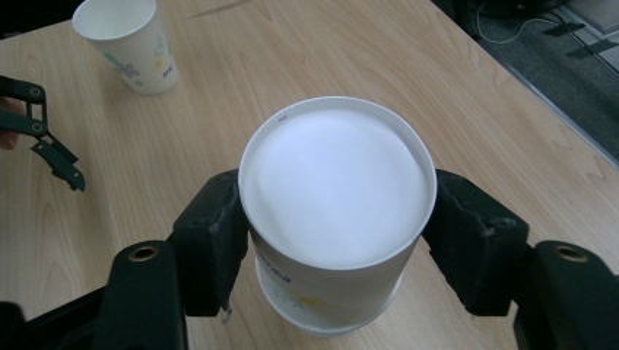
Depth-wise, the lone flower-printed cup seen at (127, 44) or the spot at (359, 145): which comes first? spot at (359, 145)
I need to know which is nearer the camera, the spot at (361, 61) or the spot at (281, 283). spot at (281, 283)
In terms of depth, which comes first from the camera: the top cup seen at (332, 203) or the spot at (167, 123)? top cup seen at (332, 203)
